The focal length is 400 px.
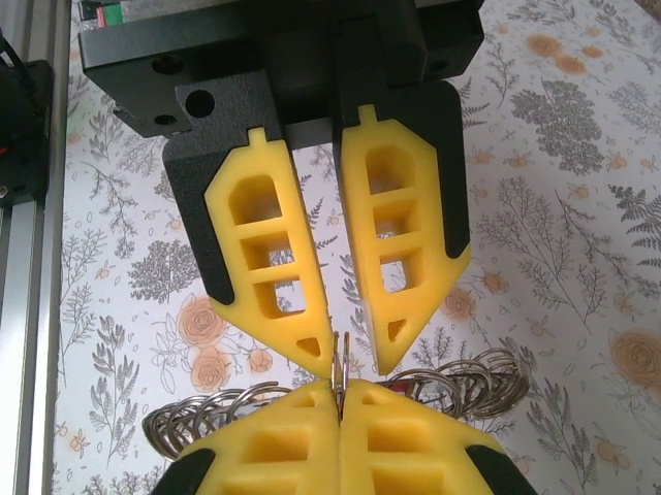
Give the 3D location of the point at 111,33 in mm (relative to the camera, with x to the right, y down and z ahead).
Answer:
(-48, -47, 87)

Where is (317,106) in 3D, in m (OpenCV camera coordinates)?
(-0.005, -0.042, 0.121)

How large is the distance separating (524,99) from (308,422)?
46.0cm

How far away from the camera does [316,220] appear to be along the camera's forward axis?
1.198 ft

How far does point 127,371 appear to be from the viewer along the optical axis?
0.30 metres

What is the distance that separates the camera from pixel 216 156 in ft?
0.29

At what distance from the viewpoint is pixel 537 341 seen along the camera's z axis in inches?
12.20

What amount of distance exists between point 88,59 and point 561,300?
34.8cm

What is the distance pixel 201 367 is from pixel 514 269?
0.27 meters

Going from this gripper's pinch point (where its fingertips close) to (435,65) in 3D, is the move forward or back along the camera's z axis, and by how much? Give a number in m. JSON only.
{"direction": "forward", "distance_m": 0.025}

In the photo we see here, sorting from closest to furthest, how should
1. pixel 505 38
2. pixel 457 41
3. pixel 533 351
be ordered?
pixel 457 41, pixel 533 351, pixel 505 38

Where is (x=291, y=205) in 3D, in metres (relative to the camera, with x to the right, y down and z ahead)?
(-0.010, -0.010, 0.093)

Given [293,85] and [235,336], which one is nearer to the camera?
[293,85]

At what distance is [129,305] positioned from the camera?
0.33 metres

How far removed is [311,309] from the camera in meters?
0.10

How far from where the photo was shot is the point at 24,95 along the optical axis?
0.39m

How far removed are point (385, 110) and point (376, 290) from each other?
0.04m

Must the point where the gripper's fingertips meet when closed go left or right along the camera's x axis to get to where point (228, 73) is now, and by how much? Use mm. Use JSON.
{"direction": "left", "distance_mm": 26}

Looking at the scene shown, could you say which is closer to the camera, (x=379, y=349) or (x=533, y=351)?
(x=379, y=349)

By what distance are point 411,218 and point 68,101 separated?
489mm

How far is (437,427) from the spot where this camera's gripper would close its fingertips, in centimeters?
3.0

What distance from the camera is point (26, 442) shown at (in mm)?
281

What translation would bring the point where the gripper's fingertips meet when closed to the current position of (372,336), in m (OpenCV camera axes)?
(0.009, -0.013, 0.010)

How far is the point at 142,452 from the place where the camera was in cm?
27.8

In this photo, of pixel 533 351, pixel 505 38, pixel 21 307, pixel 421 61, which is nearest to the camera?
pixel 421 61

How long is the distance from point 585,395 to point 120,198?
0.42 metres

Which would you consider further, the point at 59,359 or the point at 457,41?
the point at 59,359
